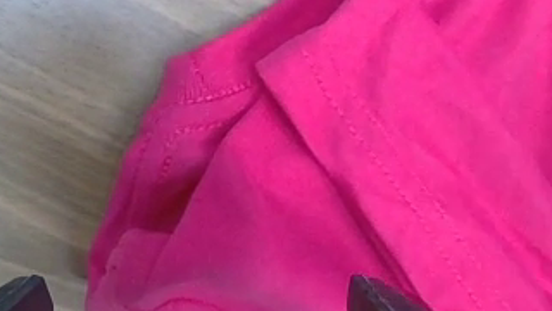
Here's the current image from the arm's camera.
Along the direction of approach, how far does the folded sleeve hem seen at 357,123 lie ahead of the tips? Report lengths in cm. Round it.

Along the gripper's pointing direction, the folded sleeve hem seen at 357,123 lies ahead of the fingertips by 7cm.

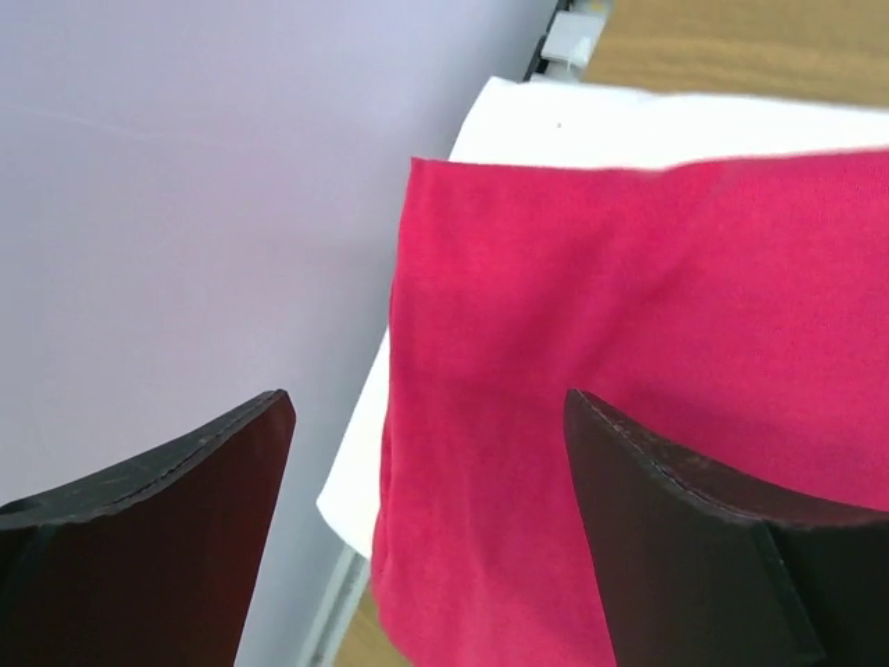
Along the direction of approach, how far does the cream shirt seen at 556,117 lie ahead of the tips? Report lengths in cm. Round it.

Along the gripper's pointing direction, the cream shirt seen at 556,117 lies ahead of the fingertips by 12cm.

